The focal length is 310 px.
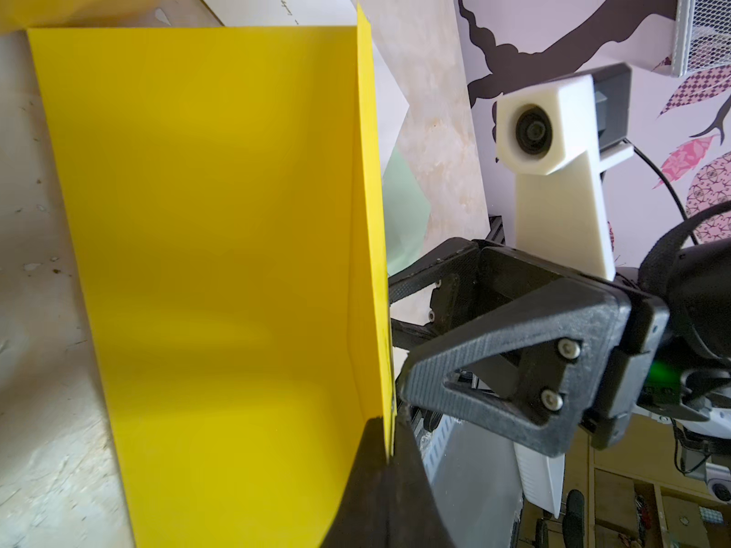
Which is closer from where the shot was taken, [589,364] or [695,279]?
[589,364]

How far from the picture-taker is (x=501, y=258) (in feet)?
0.505

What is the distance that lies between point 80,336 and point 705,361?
0.966 ft

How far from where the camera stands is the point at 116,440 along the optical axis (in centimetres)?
12.8

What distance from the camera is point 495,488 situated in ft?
1.739

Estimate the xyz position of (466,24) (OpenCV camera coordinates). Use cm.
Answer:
(17.1, -39.5, 49.4)

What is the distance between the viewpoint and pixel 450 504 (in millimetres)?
378

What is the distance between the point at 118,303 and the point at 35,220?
36 mm

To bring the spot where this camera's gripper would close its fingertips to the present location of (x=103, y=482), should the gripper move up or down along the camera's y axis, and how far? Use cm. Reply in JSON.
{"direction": "down", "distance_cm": 2.8}

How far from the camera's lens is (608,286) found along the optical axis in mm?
120

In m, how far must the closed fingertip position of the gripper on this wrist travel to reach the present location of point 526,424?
0.060

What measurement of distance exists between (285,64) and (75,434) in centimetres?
14.4

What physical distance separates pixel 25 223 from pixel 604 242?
0.710 ft

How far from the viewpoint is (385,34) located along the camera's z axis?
28.8cm

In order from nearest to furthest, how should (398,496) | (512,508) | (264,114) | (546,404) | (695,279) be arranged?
(398,496)
(264,114)
(546,404)
(695,279)
(512,508)

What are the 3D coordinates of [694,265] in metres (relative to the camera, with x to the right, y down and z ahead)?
(0.162, -0.004, 0.141)

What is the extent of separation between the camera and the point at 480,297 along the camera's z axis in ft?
0.565

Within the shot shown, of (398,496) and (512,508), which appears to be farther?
(512,508)

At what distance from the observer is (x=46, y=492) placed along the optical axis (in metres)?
0.116

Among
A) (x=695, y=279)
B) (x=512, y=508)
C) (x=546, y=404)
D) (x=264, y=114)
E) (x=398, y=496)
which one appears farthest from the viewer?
(x=512, y=508)

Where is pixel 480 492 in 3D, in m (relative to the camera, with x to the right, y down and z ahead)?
(0.176, 0.311, 0.469)

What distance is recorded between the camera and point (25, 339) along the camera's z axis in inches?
4.36

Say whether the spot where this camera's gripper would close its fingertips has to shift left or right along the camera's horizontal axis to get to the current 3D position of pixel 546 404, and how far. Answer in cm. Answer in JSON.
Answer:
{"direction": "right", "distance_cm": 6.5}

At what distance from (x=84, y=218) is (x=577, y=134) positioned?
0.182m

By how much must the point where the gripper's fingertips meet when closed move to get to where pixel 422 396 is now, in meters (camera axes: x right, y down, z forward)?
(0.014, -0.008, 0.007)

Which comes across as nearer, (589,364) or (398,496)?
(398,496)

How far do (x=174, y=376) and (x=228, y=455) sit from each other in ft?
0.119
